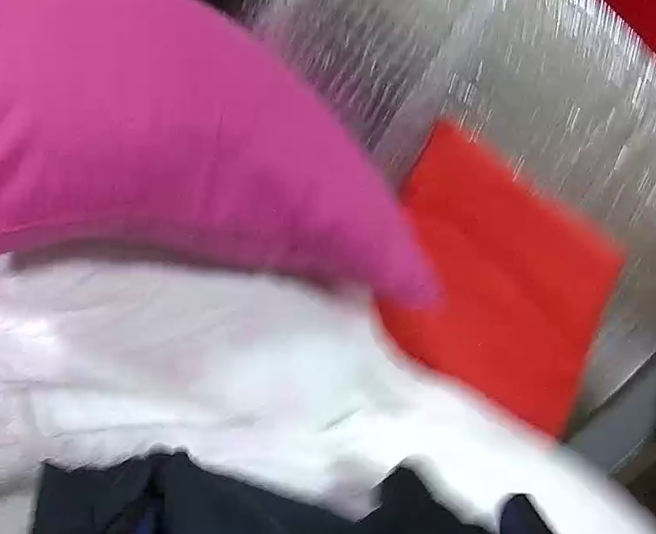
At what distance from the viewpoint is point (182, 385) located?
32.5 cm

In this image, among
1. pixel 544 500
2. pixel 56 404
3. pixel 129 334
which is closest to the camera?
pixel 56 404

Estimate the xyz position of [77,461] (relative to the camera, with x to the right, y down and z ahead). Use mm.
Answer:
(-131, 95, 220)

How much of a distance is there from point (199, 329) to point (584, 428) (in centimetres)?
94.6

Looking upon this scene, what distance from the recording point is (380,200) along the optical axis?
1.238 feet

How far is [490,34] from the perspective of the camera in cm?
69.4

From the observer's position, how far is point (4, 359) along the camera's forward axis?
0.254 m

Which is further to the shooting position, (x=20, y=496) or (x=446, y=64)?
(x=446, y=64)

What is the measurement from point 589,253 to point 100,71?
0.764 metres

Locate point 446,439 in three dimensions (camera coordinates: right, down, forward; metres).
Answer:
(0.115, 0.163, 0.451)

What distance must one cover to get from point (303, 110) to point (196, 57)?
0.294 feet

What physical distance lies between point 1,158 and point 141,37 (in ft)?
0.367

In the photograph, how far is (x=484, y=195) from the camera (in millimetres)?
721

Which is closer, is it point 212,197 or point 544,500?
point 212,197

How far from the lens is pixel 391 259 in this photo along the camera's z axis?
371mm

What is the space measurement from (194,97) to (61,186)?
0.281ft

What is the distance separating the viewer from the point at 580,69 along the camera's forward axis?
2.271 feet

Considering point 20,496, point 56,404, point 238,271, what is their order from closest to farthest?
1. point 20,496
2. point 56,404
3. point 238,271

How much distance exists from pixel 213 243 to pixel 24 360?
14.0 centimetres

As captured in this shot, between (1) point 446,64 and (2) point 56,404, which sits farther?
(1) point 446,64

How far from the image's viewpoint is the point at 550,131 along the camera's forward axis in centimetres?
74.2

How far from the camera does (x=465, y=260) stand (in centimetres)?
67.2

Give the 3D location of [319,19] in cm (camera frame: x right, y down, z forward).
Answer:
(-1.4, -39.0, 71.2)
